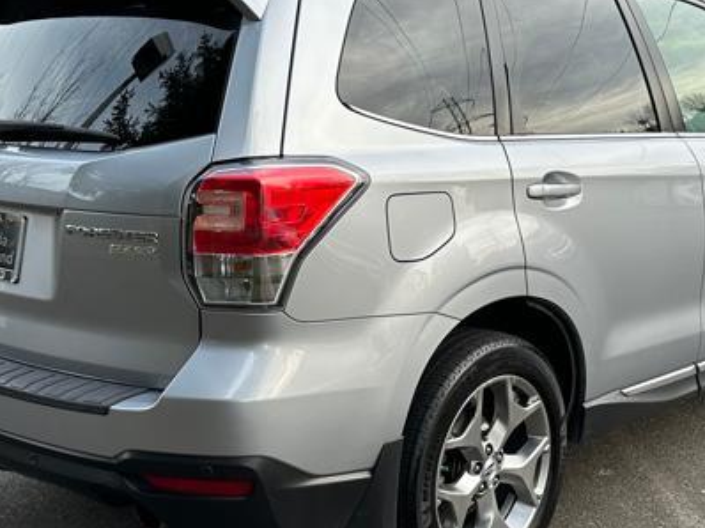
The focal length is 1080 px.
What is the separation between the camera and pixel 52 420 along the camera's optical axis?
8.84 ft

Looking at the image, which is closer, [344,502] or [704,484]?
[344,502]

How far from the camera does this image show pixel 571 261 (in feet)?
10.5

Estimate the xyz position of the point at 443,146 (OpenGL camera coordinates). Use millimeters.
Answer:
(244, 315, -2888)

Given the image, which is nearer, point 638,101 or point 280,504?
point 280,504

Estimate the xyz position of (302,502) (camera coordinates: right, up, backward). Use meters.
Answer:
(-0.12, -0.57, -2.60)

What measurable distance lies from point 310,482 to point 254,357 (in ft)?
1.14

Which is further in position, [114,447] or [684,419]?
[684,419]

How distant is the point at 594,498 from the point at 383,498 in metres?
1.34

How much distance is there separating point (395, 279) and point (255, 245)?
0.39 meters

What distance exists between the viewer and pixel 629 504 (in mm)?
3757

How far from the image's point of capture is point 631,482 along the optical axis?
3939mm

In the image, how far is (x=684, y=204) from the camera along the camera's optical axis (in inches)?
142

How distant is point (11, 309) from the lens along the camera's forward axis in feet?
9.53

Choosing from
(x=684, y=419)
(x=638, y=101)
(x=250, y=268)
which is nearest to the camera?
(x=250, y=268)

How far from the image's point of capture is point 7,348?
9.59 feet

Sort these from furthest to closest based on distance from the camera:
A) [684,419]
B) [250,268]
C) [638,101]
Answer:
[684,419] → [638,101] → [250,268]

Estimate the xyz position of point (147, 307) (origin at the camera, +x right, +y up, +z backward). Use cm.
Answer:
(-49, -10, -262)

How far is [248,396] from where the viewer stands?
2471mm

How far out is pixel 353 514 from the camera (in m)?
2.72

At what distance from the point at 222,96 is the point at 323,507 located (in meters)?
1.03

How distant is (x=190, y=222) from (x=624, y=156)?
1.54 meters

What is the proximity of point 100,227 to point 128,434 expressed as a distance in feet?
1.65
